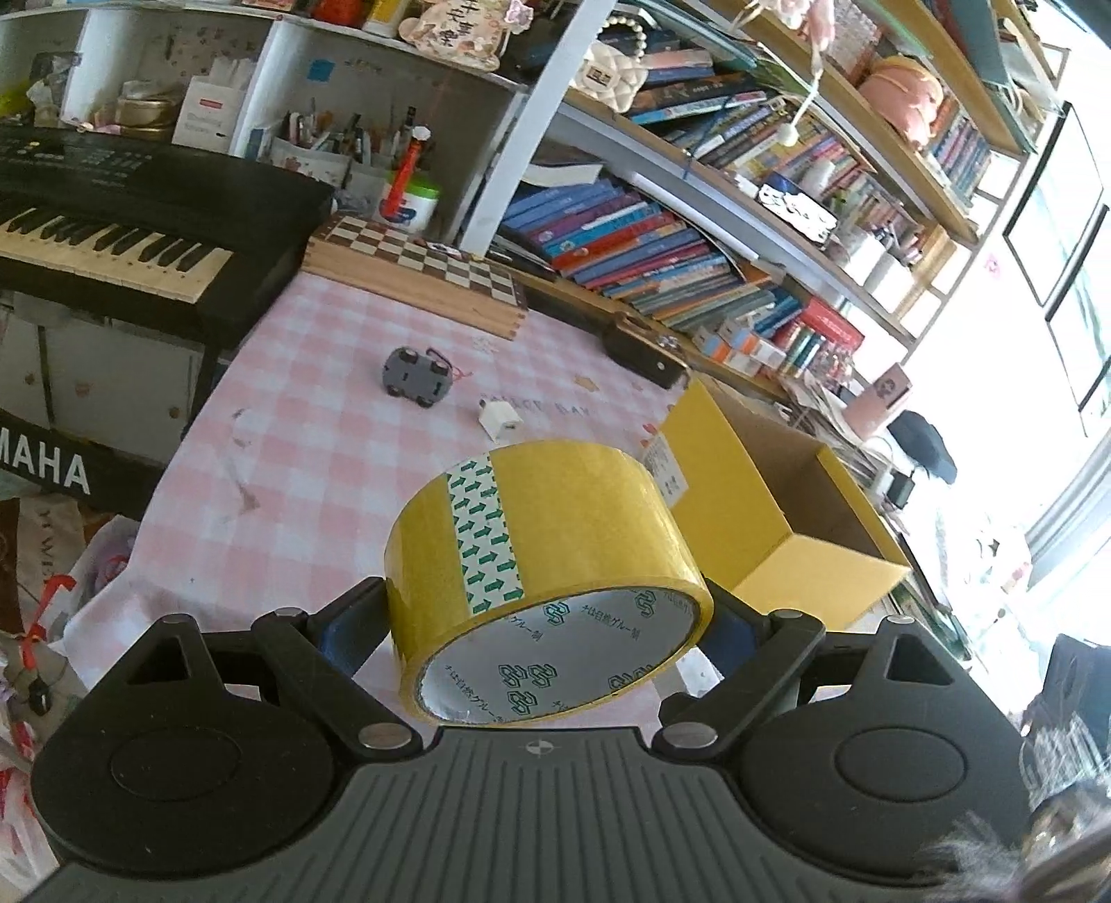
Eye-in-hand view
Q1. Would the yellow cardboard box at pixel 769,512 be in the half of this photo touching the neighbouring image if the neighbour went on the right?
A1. yes

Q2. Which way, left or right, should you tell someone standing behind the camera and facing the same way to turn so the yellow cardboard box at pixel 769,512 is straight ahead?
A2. right

